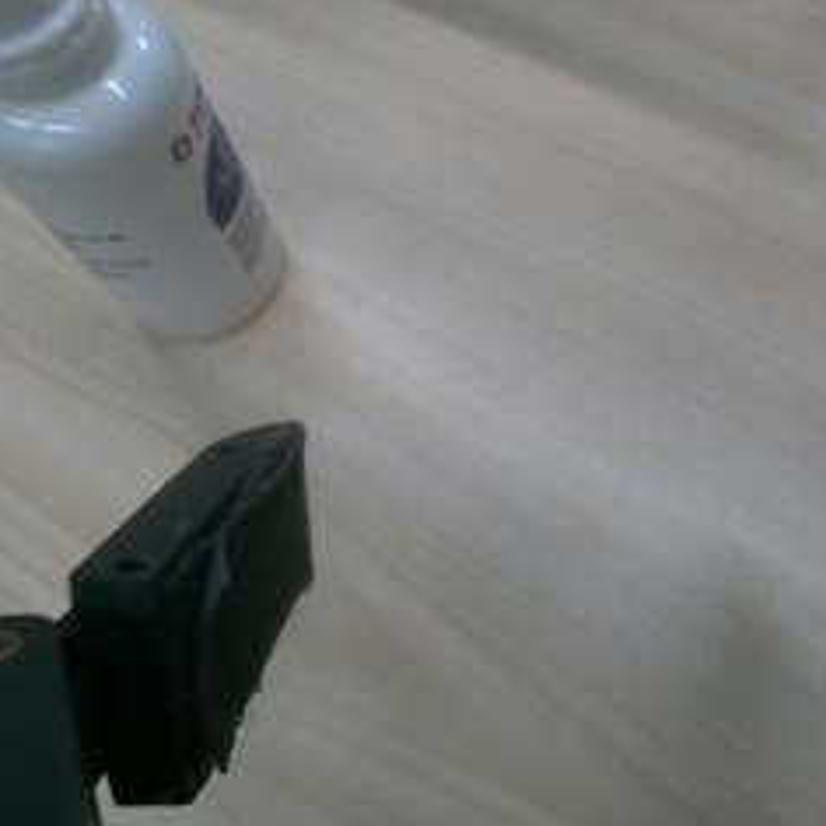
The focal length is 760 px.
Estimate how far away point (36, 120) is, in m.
0.10
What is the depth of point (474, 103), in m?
0.16
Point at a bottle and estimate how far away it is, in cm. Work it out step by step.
Location: (113, 159)
Opposite edges: (10, 192), (203, 93)
Apparent size = √((203 − 10)² + (192 − 93)²) = 217 px
Actual size ≈ 2.9 cm
Depth = focal length × actual size ÷ apparent size = 760 × 2.9 ÷ 217 = 10.2 cm
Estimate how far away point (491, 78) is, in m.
0.16
